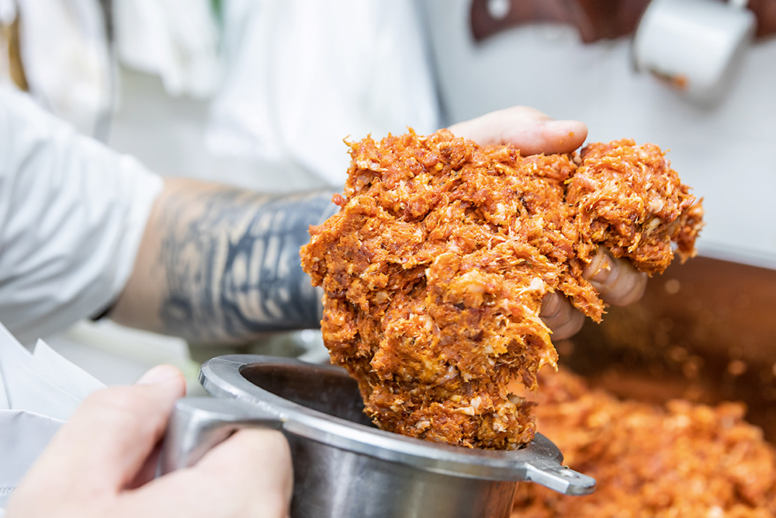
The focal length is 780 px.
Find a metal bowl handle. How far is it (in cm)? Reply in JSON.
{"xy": [206, 428], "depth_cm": 31.9}
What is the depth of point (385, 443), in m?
0.330
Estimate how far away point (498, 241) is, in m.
0.393
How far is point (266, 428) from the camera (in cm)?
33.3
